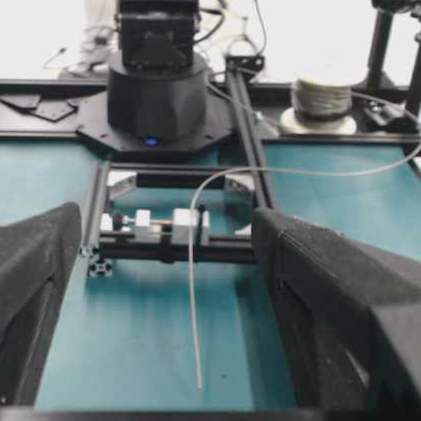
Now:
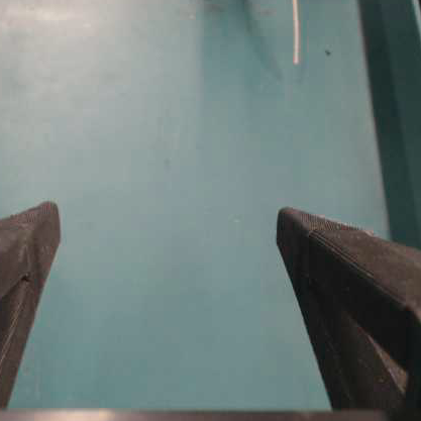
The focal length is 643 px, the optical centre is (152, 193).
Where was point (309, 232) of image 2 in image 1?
on the gripper
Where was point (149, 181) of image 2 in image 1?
out of view
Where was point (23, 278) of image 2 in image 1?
on the gripper
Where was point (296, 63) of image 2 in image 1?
[200, 386]
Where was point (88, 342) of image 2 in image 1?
out of view
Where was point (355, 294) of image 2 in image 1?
on the gripper
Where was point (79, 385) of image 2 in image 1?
out of view
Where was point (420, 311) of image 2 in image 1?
on the gripper
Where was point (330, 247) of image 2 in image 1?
on the gripper
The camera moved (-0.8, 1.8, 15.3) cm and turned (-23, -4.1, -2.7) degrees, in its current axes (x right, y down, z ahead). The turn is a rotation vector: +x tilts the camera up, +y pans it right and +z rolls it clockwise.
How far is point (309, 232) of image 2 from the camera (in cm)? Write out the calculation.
Match in image 1: it moves with the camera, so can't triangulate
Depth by eye ~ 13.5 cm
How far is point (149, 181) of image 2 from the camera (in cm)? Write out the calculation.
Match in image 1: out of view, so can't triangulate
Depth by eye ~ 29.8 cm
